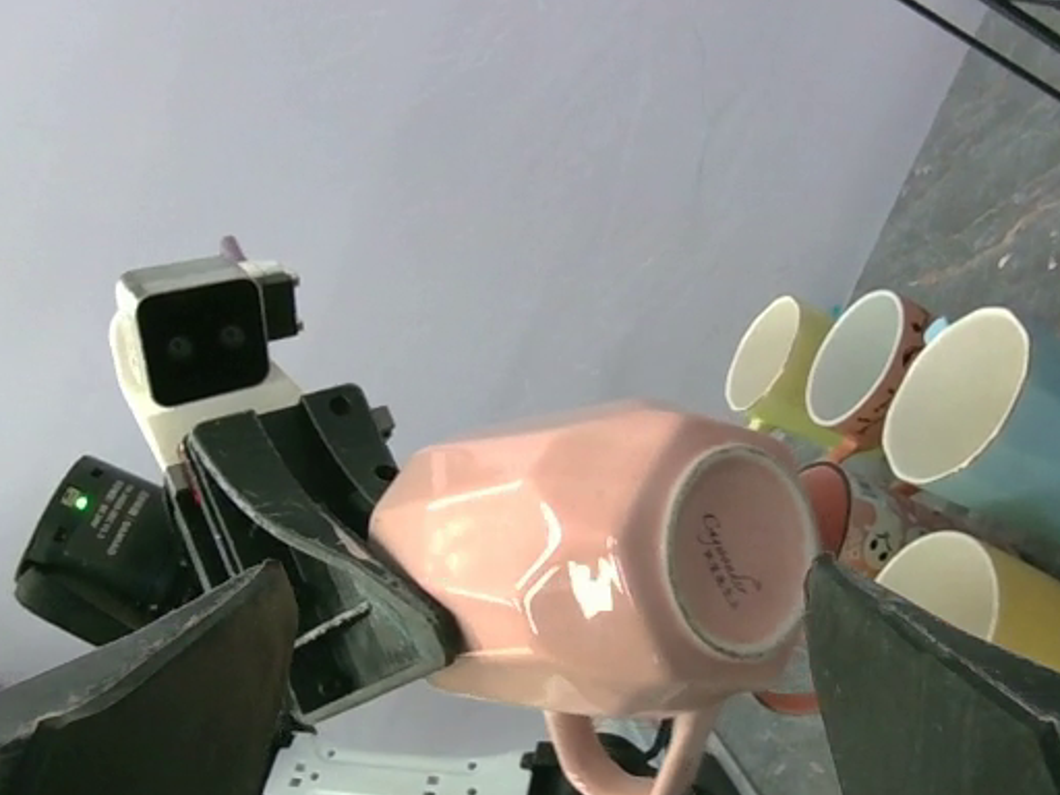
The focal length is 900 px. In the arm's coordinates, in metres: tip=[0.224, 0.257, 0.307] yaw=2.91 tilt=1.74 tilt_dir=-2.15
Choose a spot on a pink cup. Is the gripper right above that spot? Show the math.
Pink cup: pixel (601, 528)
Where the gripper would land: right of the picture
Error right in the picture ≈ -0.005 m
Error up in the picture ≈ 0.034 m
Picture right, in the arm's axes = (cos(yaw), sin(yaw)) = (cos(2.91), sin(2.91)) = (-0.973, 0.230)
Picture up, in the arm's axes = (-sin(yaw), cos(yaw)) = (-0.230, -0.973)
Move = error right * picture right + error up * picture up = -0.005 * (-0.973, 0.230) + 0.034 * (-0.230, -0.973) = (-0.003, -0.034) m
Target = tip + move = (0.224, 0.257) + (-0.003, -0.034) = (0.221, 0.223) m
Length of the move = sqrt((-0.003)^2 + (-0.034)^2) = 0.034 m
Lined up (within 0.02 m)? 0.034 >= 0.02, so no
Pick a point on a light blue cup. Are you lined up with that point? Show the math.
Light blue cup: pixel (1027, 435)
Where the gripper would land: right of the picture
Error right in the picture ≈ 0.028 m (measured parallel to the ground, though from here the point appears left of the landing spot)
Error up in the picture ≈ 0.190 m
Picture right, in the arm's axes = (cos(yaw), sin(yaw)) = (cos(2.91), sin(2.91)) = (-0.973, 0.230)
Picture up, in the arm's axes = (-sin(yaw), cos(yaw)) = (-0.230, -0.973)
Move = error right * picture right + error up * picture up = 0.028 * (-0.973, 0.230) + 0.190 * (-0.230, -0.973) = (-0.071, -0.178) m
Target = tip + move = (0.224, 0.257) + (-0.071, -0.178) = (0.153, 0.079) m
Length of the move = sqrt((-0.071)^2 + (-0.178)^2) = 0.192 m
Lined up (within 0.02 m)? 0.192 >= 0.02, so no
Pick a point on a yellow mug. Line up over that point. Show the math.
Yellow mug: pixel (947, 572)
Where the gripper would land: right of the picture
Error right in the picture ≈ -0.034 m
Error up in the picture ≈ 0.180 m
Picture right, in the arm's axes = (cos(yaw), sin(yaw)) = (cos(2.91), sin(2.91)) = (-0.973, 0.230)
Picture up, in the arm's axes = (-sin(yaw), cos(yaw)) = (-0.230, -0.973)
Move = error right * picture right + error up * picture up = -0.034 * (-0.973, 0.230) + 0.180 * (-0.230, -0.973) = (-0.008, -0.183) m
Target = tip + move = (0.224, 0.257) + (-0.008, -0.183) = (0.216, 0.074) m
Length of the move = sqrt((-0.008)^2 + (-0.183)^2) = 0.183 m
Lined up to begin with (within 0.02 m)? 0.183 >= 0.02, so no
